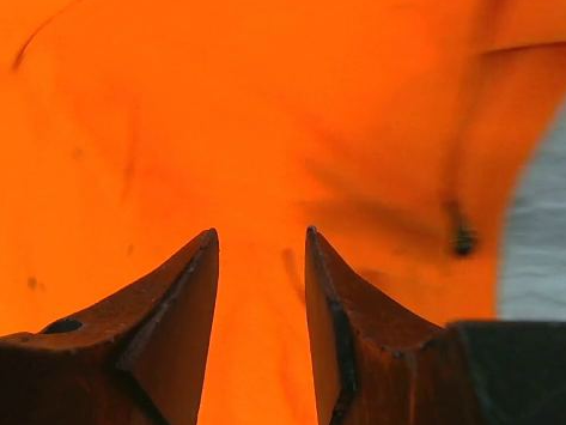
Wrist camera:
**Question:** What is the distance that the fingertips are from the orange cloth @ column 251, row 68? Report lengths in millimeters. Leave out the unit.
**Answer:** 71

